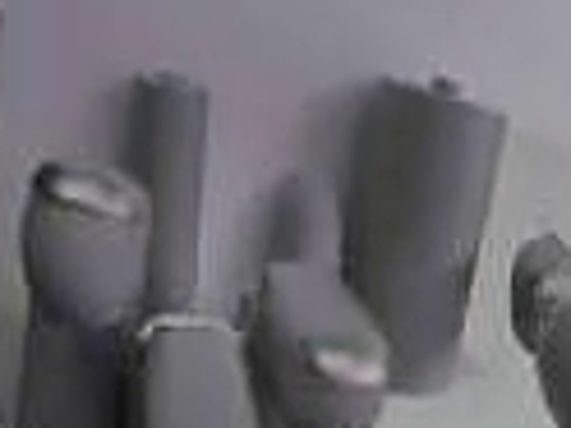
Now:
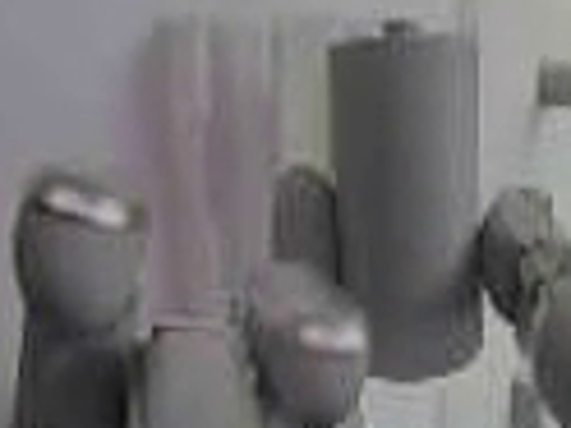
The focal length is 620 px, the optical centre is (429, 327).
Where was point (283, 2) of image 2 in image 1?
[506, 109]
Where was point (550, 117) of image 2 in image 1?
out of view
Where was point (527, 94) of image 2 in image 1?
out of view
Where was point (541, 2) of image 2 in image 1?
out of view
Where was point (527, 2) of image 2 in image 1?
out of view
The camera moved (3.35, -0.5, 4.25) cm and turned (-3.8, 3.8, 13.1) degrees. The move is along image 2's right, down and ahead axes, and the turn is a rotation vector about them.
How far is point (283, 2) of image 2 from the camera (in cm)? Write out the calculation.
Same point in image 1: (506, 109)
Lens distortion: too large to triangulate
Depth by eye ≈ 14.3 cm
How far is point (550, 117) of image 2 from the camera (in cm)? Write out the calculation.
Same point in image 1: out of view, so can't triangulate
Depth by eye ≈ 27.1 cm
